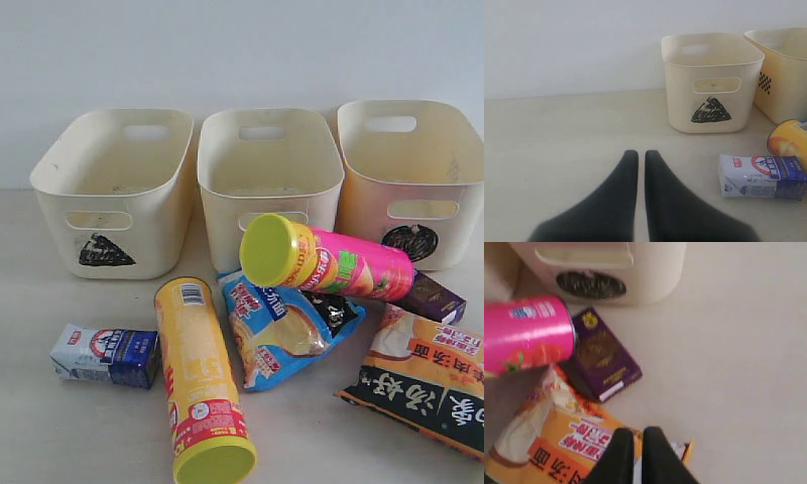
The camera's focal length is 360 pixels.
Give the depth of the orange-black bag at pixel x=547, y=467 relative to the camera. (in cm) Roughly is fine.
Approx. 30 centimetres
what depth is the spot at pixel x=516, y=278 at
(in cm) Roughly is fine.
Approx. 41 centimetres
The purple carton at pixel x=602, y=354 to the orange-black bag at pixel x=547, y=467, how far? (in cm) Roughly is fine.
Approx. 11 centimetres
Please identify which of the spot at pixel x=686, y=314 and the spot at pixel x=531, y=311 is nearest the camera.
The spot at pixel x=531, y=311
